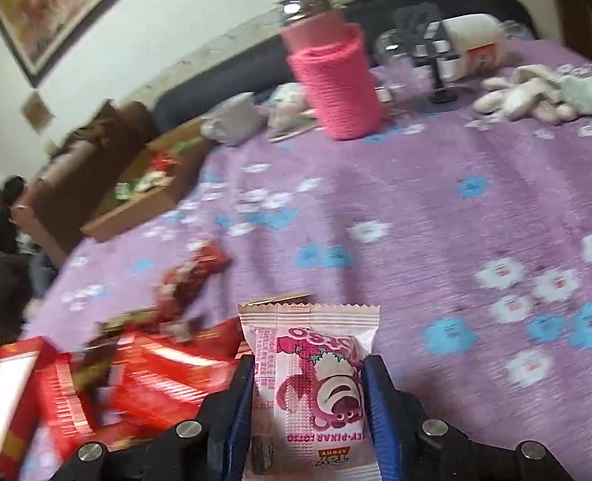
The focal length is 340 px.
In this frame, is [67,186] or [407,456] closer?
[407,456]

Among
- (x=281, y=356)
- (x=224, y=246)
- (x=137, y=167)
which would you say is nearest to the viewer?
(x=281, y=356)

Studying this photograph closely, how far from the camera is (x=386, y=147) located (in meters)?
0.328

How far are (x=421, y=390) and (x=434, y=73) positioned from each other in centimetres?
37.9

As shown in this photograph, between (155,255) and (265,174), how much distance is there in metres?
0.161

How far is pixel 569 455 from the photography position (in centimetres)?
8.3

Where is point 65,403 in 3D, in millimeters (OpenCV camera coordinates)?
(-196, 130, 212)

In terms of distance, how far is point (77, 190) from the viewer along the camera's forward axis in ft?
4.359

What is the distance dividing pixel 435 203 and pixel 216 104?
151.4cm

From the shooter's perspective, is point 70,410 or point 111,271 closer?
point 70,410

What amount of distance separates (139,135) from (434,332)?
1.908m

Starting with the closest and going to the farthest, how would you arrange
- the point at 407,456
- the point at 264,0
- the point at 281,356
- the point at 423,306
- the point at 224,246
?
1. the point at 407,456
2. the point at 281,356
3. the point at 423,306
4. the point at 224,246
5. the point at 264,0

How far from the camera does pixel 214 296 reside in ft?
0.868

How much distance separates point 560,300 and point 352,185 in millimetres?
201

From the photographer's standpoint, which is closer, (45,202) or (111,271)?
(111,271)

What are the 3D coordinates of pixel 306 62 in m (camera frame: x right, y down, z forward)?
(0.009, -0.185, 0.317)

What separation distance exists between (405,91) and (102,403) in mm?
511

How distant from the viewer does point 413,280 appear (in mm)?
196

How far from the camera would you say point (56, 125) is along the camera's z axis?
6.524 feet

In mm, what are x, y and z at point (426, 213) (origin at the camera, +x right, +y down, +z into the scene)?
(94, -21, 234)

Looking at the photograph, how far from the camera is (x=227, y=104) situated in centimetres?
55.4

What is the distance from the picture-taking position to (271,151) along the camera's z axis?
1.447 ft

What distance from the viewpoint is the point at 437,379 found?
144 mm
